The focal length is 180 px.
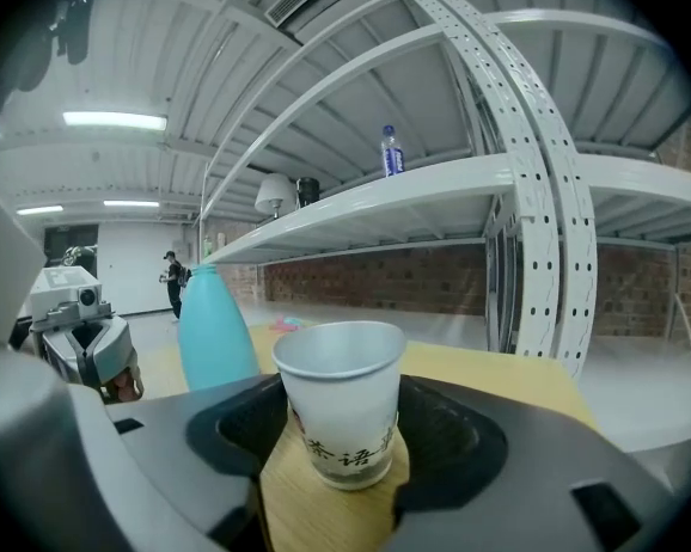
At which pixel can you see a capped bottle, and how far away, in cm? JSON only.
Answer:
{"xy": [391, 151], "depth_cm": 39.1}

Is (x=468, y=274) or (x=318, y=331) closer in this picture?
(x=318, y=331)

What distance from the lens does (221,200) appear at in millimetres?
1037

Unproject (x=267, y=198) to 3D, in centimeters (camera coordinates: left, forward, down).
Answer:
(37.2, 79.3, -37.1)

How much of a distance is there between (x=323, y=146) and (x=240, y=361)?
847 mm

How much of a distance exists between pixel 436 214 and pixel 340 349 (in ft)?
1.357

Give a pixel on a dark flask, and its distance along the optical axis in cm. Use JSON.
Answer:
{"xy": [310, 191], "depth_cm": 59.3}

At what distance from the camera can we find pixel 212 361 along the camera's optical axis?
12.8 centimetres

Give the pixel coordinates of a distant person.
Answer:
(172, 277)

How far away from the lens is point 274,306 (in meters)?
1.352

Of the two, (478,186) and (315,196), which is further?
(315,196)

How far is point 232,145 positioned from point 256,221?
2.541ft

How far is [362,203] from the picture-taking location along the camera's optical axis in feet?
1.032

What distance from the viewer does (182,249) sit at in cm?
404.6

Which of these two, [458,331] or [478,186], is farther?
[458,331]

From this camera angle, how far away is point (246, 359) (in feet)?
0.494

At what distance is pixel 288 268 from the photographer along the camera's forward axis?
5.044 feet

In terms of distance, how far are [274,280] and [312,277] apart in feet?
1.851

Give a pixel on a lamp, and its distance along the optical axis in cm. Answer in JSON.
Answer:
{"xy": [274, 194], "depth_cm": 79.9}

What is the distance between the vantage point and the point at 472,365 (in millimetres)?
198

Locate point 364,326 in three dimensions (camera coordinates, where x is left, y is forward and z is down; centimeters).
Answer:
(-1.1, 10.2, 3.0)
